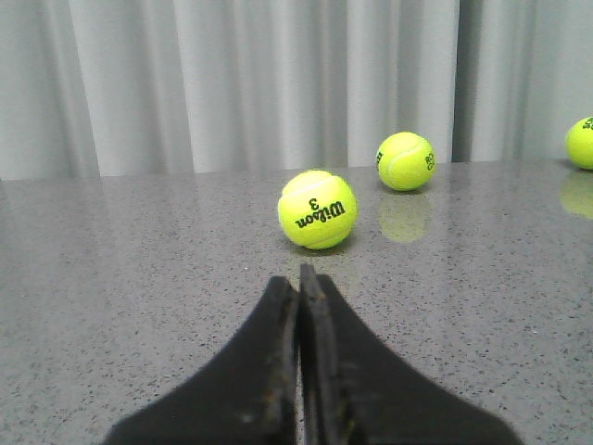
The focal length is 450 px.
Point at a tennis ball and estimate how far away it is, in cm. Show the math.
Location: (318, 210)
Opposite edges: (303, 245), (331, 174)
Apparent size = sqrt((331 - 303)^2 + (245 - 174)^2) = 76 px
Actual size ≈ 6.5 cm
Distance = focal length * actual size / apparent size = 450 * 6.5 / 76 = 38.5 cm
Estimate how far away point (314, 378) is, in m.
0.09
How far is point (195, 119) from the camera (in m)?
0.65
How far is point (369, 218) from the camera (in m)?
0.46
